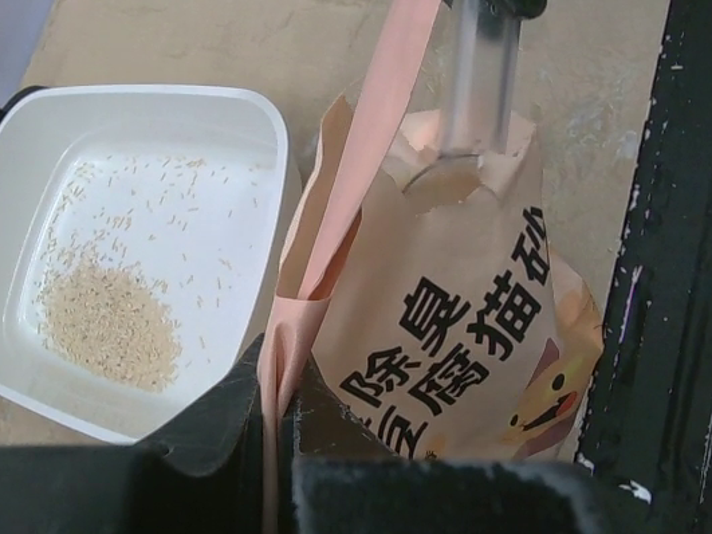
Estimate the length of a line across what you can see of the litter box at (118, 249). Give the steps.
True size: about 27.6 cm
Endpoints: (59, 422), (175, 86)
Apparent size = sqrt((175 - 59)^2 + (422 - 86)^2) = 355 px
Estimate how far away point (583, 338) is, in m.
0.24
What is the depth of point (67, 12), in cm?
67.5
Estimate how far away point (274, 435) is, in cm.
8.5
